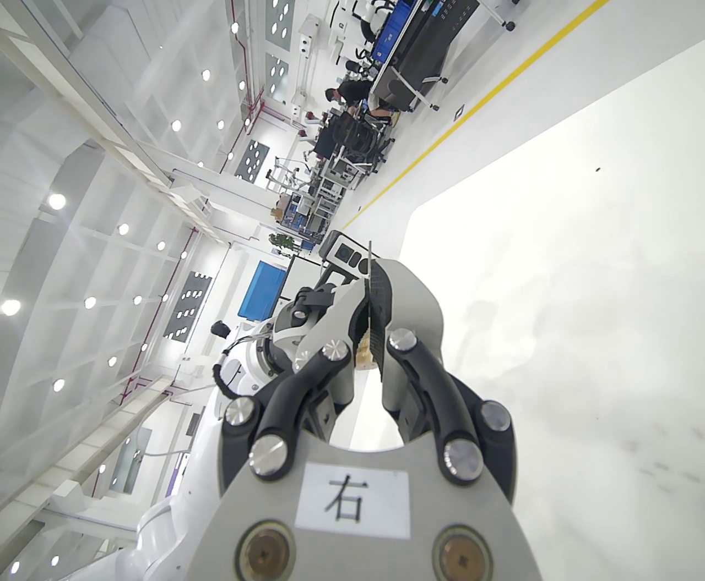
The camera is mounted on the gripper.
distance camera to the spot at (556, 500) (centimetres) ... 20.4
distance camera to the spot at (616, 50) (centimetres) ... 112.5
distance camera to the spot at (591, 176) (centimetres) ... 28.2
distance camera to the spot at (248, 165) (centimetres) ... 701.6
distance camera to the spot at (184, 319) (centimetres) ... 691.7
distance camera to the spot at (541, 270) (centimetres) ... 30.5
